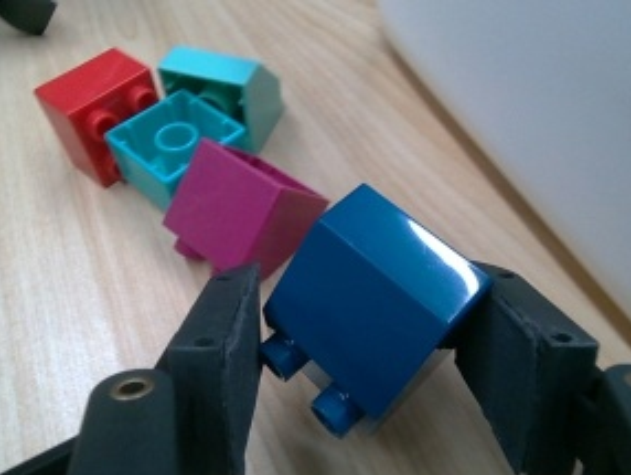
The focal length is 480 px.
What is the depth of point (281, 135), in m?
0.182
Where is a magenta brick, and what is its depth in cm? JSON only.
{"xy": [234, 208], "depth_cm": 12.7}
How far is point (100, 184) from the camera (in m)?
0.165
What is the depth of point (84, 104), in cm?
14.4
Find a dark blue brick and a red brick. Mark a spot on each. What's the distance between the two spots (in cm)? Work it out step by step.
Dark blue brick: pixel (367, 303), depth ≈ 8.4 cm
Red brick: pixel (93, 104), depth ≈ 14.6 cm
Gap in the image plane ≈ 9.5 cm
Depth gap = 14.6 - 8.4 = 6.2 cm
Distance = √(gap in the image plane² + depth gap²) = √(9.5² + 6.2²) = 11.3 cm
